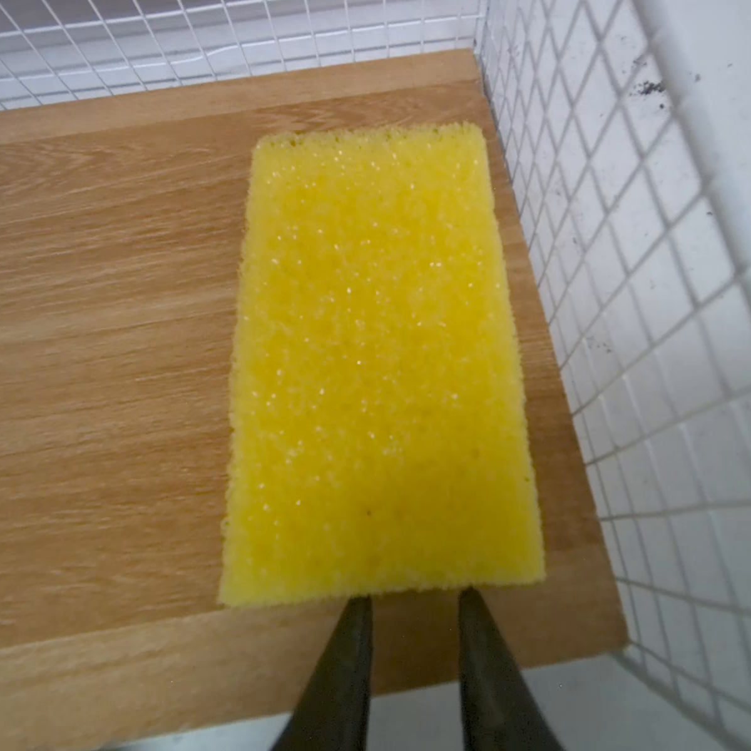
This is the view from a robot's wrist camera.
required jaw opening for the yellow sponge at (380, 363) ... 2.7 inches
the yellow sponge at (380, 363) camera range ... 3.9 inches
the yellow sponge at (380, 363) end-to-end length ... 4.5 inches
